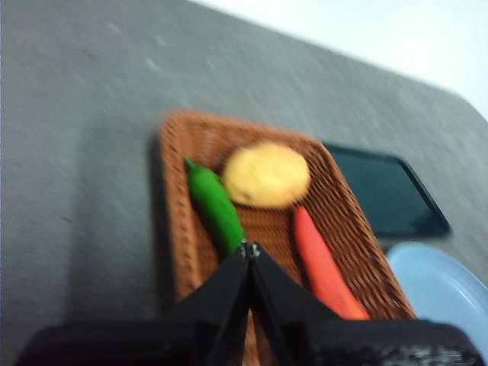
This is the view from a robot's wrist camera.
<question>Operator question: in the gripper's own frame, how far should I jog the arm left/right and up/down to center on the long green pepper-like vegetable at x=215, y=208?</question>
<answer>left by 3.0 cm / down by 5.4 cm</answer>
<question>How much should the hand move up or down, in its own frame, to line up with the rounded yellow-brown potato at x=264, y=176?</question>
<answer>down by 3.4 cm</answer>
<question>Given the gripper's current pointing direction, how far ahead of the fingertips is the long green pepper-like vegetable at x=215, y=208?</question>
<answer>16.0 cm</answer>
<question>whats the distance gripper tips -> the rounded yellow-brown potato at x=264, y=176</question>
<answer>19.0 cm</answer>
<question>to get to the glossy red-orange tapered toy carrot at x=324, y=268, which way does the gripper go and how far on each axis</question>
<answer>right by 6.7 cm / down by 10.8 cm / forward by 14.9 cm</answer>
